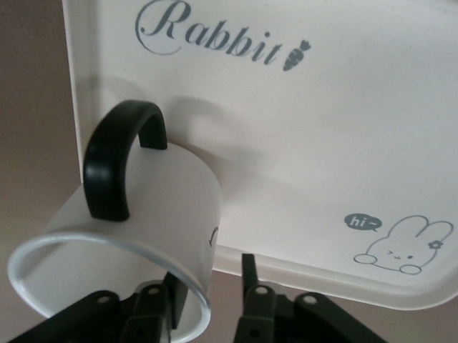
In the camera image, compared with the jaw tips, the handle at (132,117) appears higher.
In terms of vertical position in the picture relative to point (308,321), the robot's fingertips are further up.
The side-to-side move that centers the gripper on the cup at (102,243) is 3.9 centimetres to the left.
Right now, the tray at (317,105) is 11.7 centimetres from the gripper tips.
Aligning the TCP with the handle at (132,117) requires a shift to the left.
